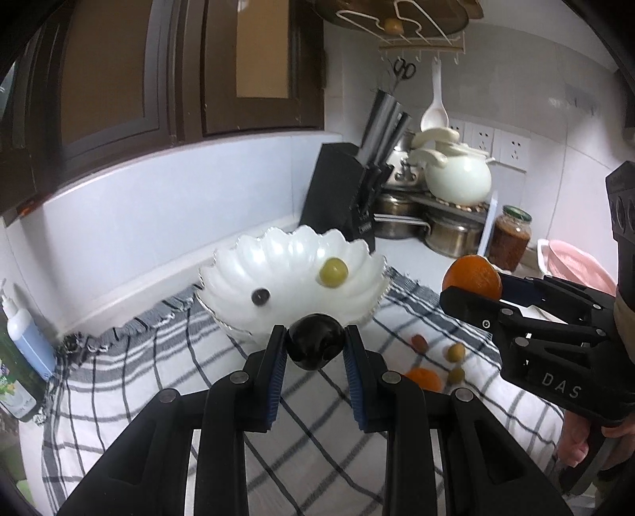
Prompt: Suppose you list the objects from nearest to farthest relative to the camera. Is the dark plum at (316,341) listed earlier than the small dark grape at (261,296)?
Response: yes

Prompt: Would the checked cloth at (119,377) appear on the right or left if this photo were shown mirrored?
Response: right

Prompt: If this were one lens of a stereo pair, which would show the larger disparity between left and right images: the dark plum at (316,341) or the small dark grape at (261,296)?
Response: the dark plum

